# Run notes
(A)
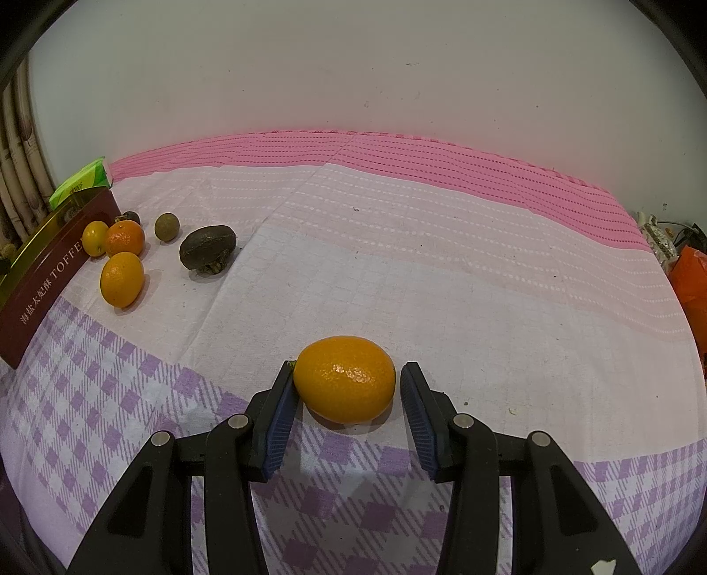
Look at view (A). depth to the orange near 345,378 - 0.096 m
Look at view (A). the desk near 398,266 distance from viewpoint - 0.175 m
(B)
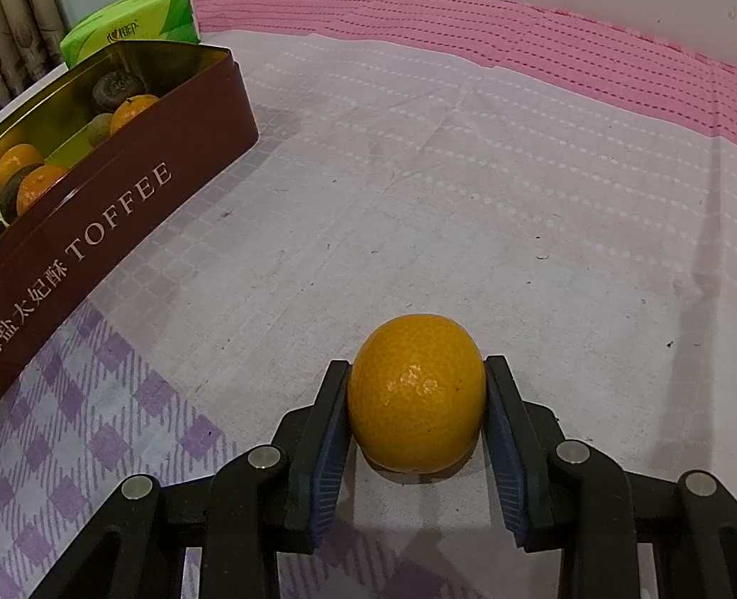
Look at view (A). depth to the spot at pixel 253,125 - 0.386 m
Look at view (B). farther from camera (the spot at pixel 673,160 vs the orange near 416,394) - the spot at pixel 673,160
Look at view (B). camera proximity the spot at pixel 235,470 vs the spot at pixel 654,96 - the spot at pixel 235,470
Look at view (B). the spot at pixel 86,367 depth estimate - 0.144 m
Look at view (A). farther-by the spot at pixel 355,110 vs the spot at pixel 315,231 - 0.148 m
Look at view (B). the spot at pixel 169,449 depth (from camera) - 0.125 m
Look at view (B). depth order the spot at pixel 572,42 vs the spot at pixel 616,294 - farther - the spot at pixel 572,42
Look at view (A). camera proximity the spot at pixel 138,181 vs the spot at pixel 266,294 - the spot at pixel 266,294
